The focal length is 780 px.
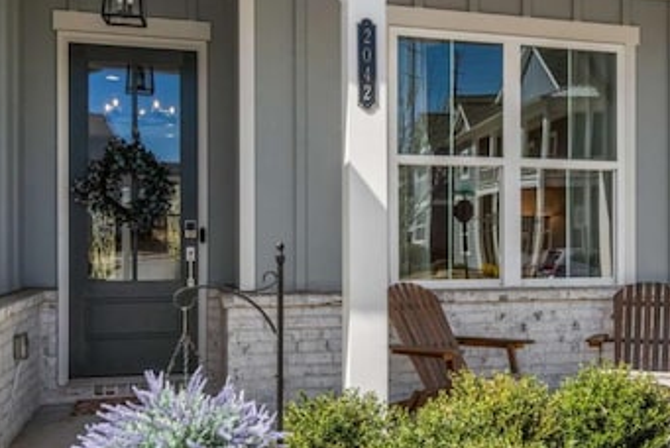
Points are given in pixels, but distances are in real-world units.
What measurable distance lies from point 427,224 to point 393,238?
0.27 m

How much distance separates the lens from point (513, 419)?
3198mm

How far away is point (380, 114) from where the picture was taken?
3.72 m

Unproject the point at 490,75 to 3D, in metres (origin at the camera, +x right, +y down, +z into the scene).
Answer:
(1.10, -1.06, 5.44)

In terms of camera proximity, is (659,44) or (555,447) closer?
(555,447)

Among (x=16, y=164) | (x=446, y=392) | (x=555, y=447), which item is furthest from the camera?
(x=16, y=164)

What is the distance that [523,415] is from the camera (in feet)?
10.5

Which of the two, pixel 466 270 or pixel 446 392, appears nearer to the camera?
pixel 446 392

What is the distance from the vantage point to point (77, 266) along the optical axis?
565 cm

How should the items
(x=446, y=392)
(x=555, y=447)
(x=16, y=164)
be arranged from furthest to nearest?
(x=16, y=164) > (x=446, y=392) > (x=555, y=447)

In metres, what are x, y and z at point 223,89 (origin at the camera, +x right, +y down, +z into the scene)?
(-0.79, -0.97, 5.78)

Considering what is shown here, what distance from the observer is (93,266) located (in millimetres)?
5712

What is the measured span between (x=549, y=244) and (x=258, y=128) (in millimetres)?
2235

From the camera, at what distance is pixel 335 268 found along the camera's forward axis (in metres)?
5.10

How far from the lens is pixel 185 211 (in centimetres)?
587

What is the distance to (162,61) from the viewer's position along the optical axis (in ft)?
19.2

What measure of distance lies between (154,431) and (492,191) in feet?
12.6

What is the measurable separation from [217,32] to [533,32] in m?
2.28

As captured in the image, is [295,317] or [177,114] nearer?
[295,317]

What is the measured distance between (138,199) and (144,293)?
26.6 inches

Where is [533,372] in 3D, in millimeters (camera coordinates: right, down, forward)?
(1390, 1042, 5342)

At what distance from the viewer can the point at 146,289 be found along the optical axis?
19.1ft

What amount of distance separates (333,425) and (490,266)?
8.39ft
